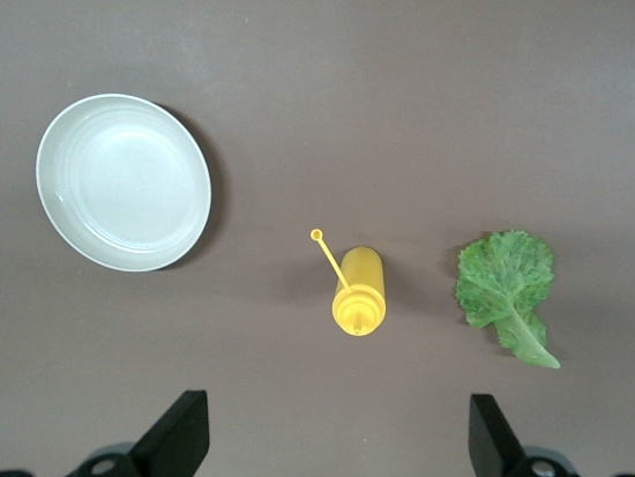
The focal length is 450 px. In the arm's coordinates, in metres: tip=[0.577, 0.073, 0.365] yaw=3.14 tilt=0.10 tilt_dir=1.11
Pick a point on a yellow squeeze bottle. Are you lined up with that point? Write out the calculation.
Yellow squeeze bottle: pixel (358, 307)
Spot straight below the gripper: (373, 227)
Offset right in the picture ≈ -0.009 m
Offset up in the picture ≈ -0.043 m
Picture right, in the arm's axes = (cos(yaw), sin(yaw)) = (cos(3.14), sin(3.14)) = (-1.000, 0.002)
Picture up, in the arm's axes = (-sin(yaw), cos(yaw)) = (-0.002, -1.000)
Move = offset right × picture right + offset up × picture up = -0.009 × (-1.000, 0.002) + (-0.043) × (-0.002, -1.000) = (0.009, 0.043) m
New position = tip + move = (0.577, 0.073) + (0.009, 0.043) = (0.586, 0.116) m
Distance to move = √(0.009² + 0.043²) = 0.044 m
Lined up (within 0.02 m)? 0.044 ≥ 0.02, so no
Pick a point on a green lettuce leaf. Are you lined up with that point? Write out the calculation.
Green lettuce leaf: pixel (506, 274)
Spot straight below the gripper: (373, 227)
Offset right in the picture ≈ 0.152 m
Offset up in the picture ≈ -0.052 m
Picture right, in the arm's axes = (cos(yaw), sin(yaw)) = (cos(3.14), sin(3.14)) = (-1.000, 0.002)
Picture up, in the arm's axes = (-sin(yaw), cos(yaw)) = (-0.002, -1.000)
Move = offset right × picture right + offset up × picture up = 0.152 × (-1.000, 0.002) + (-0.052) × (-0.002, -1.000) = (-0.152, 0.052) m
New position = tip + move = (0.577, 0.073) + (-0.152, 0.052) = (0.425, 0.125) m
Distance to move = √((-0.152)² + 0.052²) = 0.161 m
Lined up (within 0.02 m)? 0.161 ≥ 0.02, so no
